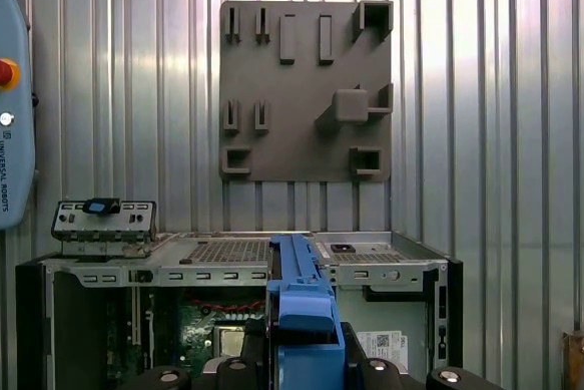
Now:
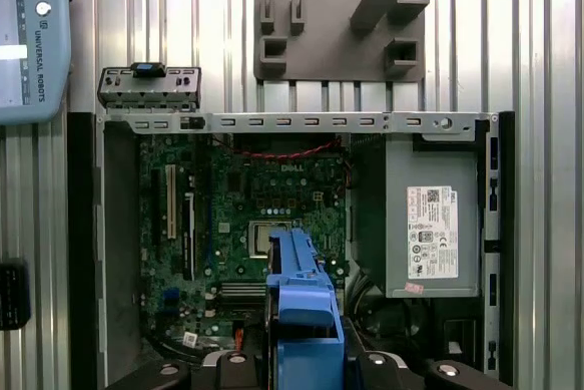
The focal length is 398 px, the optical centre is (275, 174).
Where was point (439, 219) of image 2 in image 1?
hidden
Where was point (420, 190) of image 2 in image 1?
[370, 335]
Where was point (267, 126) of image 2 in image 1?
[215, 281]
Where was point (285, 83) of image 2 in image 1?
[252, 184]
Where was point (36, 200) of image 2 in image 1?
[3, 299]
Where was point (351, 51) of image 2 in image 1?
[316, 152]
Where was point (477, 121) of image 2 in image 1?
[425, 272]
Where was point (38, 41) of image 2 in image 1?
[1, 151]
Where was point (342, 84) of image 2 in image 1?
[308, 184]
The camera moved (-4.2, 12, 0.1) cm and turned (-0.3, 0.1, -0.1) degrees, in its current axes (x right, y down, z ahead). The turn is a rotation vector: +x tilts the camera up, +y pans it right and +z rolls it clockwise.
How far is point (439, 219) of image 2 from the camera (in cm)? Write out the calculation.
In image 1: hidden, so can't triangulate
Estimated depth ~ 33.1 cm
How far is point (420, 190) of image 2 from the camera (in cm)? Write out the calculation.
In image 1: (370, 335)
Lens distortion: small
Without the rotation = (370, 335) rotated by (0.3, -0.1, 0.1) degrees = (369, 333)
Disparity in y = 333 - 190 = 143 px
Pixels from centre = 333 - 174 = 159 px
Depth = (focal length * move down - pixels from centre * move ahead) / disparity = (398 * 12 - 159 * 0.1) / 143 = (4776 - 15.9) / 143 = 4760.1 / 143 = 33.3 cm
